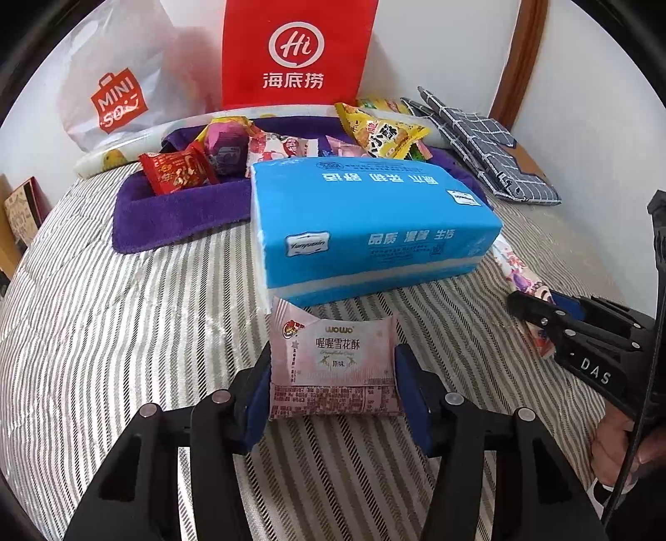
Operator: How far away from the viewer does point (207, 343) sit, in centimetres? Roughly is fine. Number only.
Robot: 12
Operator: I'd like the distance from the camera to point (504, 362). (Unit: centimetres) Roughly is fine. Number only.
Robot: 14
Operator: Is point (493, 291) or point (152, 127) the nearer one?
Robot: point (493, 291)
Operator: Give me the depth of point (445, 271). (Unit: centimetres) Roughly is fine. Number only.
Robot: 17
Operator: Identify the one closer to the camera: point (144, 137) or point (213, 152).
Robot: point (213, 152)
Operator: Q: distance between point (144, 137) and point (152, 127), in centimetres? Roughly is fine. Number only.
Robot: 2
